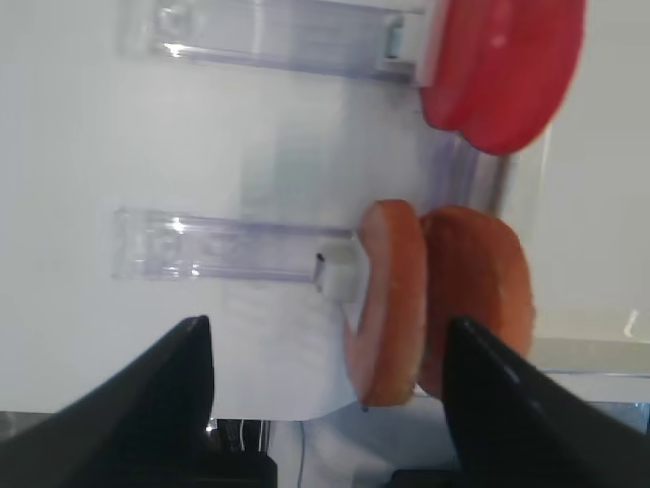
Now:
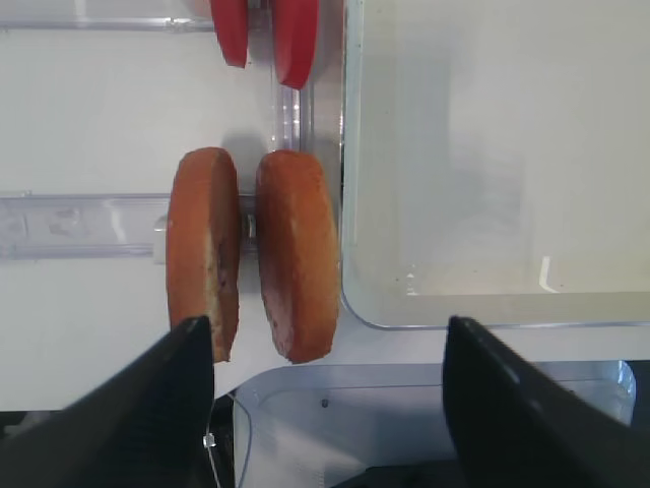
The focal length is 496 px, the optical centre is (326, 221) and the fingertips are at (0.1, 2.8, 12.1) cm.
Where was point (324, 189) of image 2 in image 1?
[524, 257]
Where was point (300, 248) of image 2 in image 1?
[505, 313]
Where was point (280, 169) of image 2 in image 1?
[475, 230]
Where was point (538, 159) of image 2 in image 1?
out of view
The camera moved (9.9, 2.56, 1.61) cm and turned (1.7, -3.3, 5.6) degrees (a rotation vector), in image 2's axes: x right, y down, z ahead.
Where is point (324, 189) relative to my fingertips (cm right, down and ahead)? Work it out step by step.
In image 1: (524, 257)
Lens distortion: small
Corrected for the turn = (524, 257) rotated by (-1.7, 3.3, -5.6) degrees = (562, 251)
Shift in x = 562 - 324 = 238 px
Pixels from centre = 562 - 326 = 236 px
Depth = (focal length * move right - pixels from centre * move ahead) / shift = (496 * 9.9 - 236 * 1.61) / 238 = (4910.4 - 379.96) / 238 = 4530.44 / 238 = 19.0 cm
Right of the camera = (x - centre x) * depth / focal length = (324 - 326) * 19.0 / 496 = -0.1 cm
Down from the camera = (y - centre y) * depth / focal length = (189 - 221) * 19.0 / 496 = -1.2 cm
From the fingertips = (right, down, depth) - fingertips = (-0.1, -1.2, 19.0) - (0.1, 2.8, 12.1) = (-0.2, -4.0, 6.9) cm
Would closing now pinch that exact spot? no
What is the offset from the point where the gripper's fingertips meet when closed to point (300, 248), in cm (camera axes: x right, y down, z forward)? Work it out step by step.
In image 1: (505, 313)
Lens distortion: small
Corrected for the turn = (505, 313) rotated by (-1.7, 3.3, -5.6) degrees = (548, 311)
Shift in x = 548 - 300 = 248 px
Pixels from centre = 548 - 326 = 222 px
Depth = (focal length * move right - pixels from centre * move ahead) / shift = (496 * 9.9 - 222 * 1.61) / 248 = (4910.4 - 357.42) / 248 = 4552.98 / 248 = 18.4 cm
Right of the camera = (x - centre x) * depth / focal length = (300 - 326) * 18.4 / 496 = -1.0 cm
Down from the camera = (y - centre y) * depth / focal length = (248 - 221) * 18.4 / 496 = 1.0 cm
From the fingertips = (right, down, depth) - fingertips = (-1.0, 1.0, 18.4) - (0.1, 2.8, 12.1) = (-1.1, -1.8, 6.3) cm
Would closing now pinch that exact spot? no
